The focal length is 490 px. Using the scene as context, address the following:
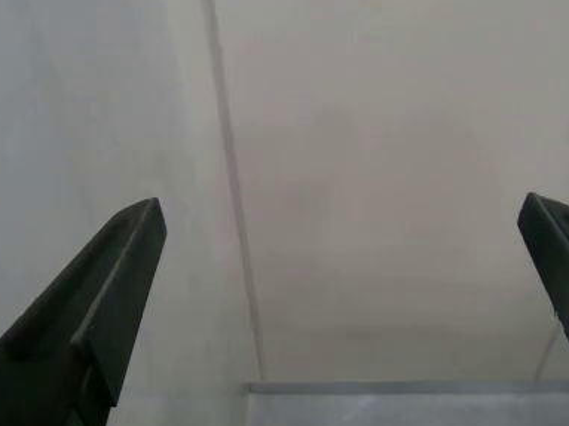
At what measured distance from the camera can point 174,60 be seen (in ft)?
1.38

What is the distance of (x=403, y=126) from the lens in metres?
0.45

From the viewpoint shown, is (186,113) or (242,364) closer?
(186,113)

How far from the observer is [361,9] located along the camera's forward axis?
0.39 meters

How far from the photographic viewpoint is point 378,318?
1.985ft

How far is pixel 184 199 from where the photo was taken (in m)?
0.44

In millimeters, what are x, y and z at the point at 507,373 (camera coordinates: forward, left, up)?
(681, -326, -234)

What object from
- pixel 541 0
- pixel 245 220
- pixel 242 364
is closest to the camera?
pixel 541 0

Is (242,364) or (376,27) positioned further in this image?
(242,364)

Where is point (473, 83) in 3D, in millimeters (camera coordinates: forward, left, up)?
(414, -163, 112)

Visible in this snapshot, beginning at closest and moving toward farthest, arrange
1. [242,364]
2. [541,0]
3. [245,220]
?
[541,0] → [245,220] → [242,364]

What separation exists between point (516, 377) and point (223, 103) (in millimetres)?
577

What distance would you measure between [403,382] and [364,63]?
1.579 ft

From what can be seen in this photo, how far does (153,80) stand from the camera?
0.39m

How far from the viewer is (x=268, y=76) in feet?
1.41

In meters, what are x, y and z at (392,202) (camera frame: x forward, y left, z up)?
(0.497, -0.112, 0.011)

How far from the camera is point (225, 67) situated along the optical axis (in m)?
0.43

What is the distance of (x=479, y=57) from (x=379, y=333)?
14.36 inches

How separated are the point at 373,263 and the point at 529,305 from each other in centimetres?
21.0

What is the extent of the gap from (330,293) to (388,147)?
20.6 centimetres

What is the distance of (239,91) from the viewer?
43.9cm

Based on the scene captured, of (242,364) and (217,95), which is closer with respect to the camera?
(217,95)

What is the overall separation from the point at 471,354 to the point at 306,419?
0.917ft
